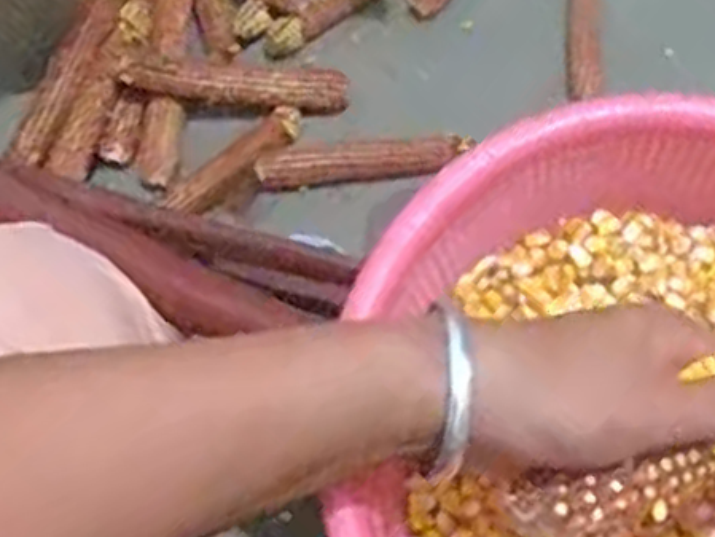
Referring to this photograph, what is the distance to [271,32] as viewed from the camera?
977 mm

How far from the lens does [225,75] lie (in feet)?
3.039

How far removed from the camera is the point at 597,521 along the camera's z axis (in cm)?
35.7

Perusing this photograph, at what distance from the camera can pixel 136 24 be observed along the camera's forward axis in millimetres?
940

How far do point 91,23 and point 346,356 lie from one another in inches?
26.86

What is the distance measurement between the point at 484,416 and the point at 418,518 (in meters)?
0.140

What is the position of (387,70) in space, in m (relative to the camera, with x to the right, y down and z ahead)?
(0.029, -0.184, 0.957)

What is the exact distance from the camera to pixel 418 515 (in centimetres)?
46.4

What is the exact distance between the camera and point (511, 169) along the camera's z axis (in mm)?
441

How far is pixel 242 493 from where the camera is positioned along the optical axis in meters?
0.335

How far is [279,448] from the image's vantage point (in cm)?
33.1

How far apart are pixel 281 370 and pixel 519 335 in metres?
0.082

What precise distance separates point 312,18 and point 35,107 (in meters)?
0.254

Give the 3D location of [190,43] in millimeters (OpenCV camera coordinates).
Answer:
(-150, -206, 964)

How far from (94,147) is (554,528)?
26.72 inches

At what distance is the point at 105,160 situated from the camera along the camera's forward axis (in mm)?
946

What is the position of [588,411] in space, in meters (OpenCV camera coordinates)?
(0.076, 0.047, 0.335)
